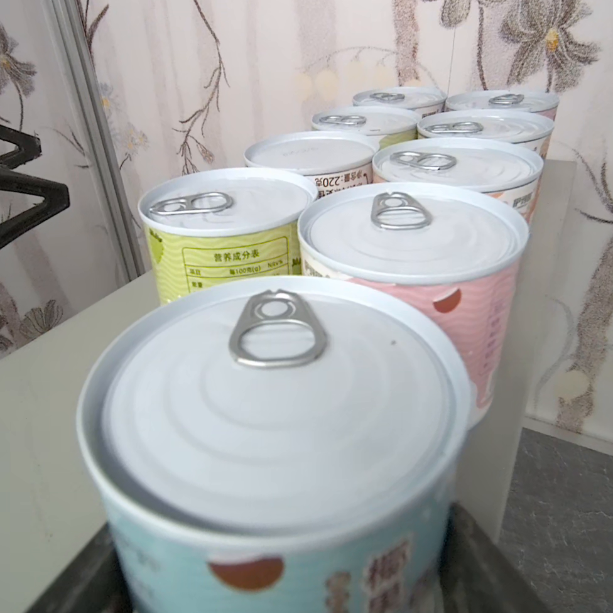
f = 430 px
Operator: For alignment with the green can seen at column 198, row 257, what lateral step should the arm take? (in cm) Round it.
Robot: Left by 3cm.
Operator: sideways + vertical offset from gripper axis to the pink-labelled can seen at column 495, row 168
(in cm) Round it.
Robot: Right by 10cm, up by 5cm.
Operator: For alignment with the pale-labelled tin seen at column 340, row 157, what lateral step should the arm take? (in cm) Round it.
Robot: Right by 3cm.
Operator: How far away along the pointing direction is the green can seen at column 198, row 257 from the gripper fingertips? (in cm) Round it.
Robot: Approx. 8cm.
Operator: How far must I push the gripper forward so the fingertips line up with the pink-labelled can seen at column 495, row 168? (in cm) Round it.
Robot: Approx. 13cm.
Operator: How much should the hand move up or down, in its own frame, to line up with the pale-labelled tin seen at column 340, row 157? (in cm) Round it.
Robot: Up by 5cm.
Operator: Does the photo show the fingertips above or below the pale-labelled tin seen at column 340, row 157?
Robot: Below.
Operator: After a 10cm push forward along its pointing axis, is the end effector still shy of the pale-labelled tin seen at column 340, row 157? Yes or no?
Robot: Yes.
